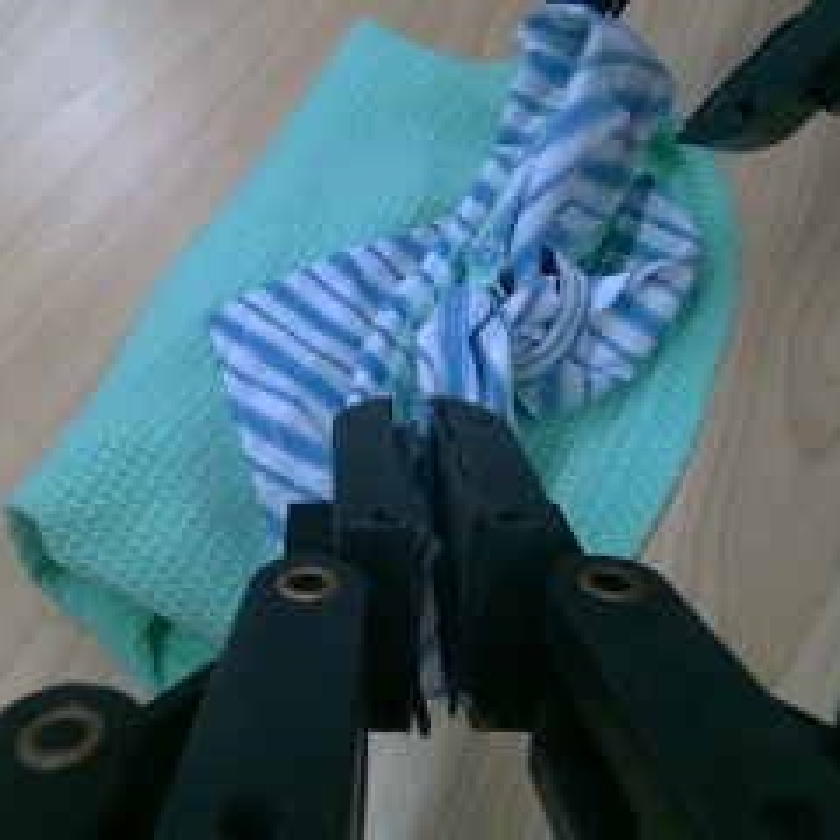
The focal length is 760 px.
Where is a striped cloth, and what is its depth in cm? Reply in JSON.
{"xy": [502, 306], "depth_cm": 15.4}
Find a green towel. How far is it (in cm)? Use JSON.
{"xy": [131, 512], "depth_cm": 15.6}
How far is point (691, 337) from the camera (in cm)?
17.2
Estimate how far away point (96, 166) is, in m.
0.224
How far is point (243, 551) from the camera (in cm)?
15.8
